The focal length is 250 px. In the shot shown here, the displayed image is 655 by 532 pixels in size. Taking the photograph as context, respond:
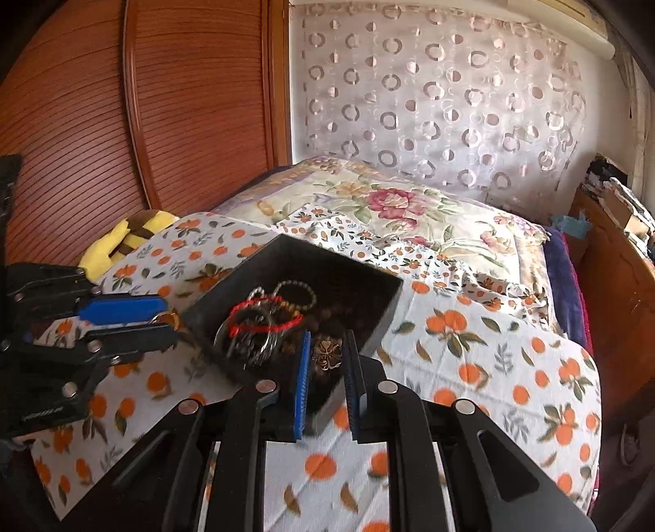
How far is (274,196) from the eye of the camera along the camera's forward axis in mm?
951

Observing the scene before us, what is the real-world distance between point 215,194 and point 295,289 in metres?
0.953

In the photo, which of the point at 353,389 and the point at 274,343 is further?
the point at 274,343

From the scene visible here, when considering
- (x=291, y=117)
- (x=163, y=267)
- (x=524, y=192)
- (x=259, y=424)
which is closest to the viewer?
(x=259, y=424)

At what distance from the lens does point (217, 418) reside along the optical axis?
0.222 feet

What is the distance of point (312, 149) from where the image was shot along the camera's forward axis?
2084 millimetres

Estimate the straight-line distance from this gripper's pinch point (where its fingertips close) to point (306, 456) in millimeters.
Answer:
92

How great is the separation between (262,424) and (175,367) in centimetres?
17.7

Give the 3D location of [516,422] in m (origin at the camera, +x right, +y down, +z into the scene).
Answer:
(0.163, 0.125, 0.142)

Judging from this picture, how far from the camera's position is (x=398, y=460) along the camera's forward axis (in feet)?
0.162

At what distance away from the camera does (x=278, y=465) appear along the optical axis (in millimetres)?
137

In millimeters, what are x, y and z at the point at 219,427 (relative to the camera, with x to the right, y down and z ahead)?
(-34, 48, 64)

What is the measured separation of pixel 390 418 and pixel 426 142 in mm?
2018

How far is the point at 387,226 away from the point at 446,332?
0.716 metres

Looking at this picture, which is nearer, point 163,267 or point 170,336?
point 170,336

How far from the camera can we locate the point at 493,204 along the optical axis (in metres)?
1.617

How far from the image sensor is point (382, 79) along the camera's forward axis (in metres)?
1.440

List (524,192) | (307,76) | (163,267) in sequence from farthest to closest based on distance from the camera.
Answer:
(307,76) → (524,192) → (163,267)

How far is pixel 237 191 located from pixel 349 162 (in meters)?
0.655

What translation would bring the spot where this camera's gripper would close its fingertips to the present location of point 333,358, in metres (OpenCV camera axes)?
(0.004, 0.023, 0.046)

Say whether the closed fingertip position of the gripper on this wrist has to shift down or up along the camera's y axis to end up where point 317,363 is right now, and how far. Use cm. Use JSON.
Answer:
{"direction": "down", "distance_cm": 2.6}

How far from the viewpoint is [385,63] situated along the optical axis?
52.67 inches

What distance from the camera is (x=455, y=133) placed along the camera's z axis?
146.1 centimetres

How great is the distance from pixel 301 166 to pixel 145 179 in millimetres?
807

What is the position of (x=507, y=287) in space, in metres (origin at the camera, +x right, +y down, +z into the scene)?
(0.502, 0.030, 0.566)

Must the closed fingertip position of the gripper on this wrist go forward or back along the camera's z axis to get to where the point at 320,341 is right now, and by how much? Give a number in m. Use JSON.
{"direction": "forward", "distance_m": 0.060}

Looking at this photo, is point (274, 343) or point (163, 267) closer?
point (274, 343)
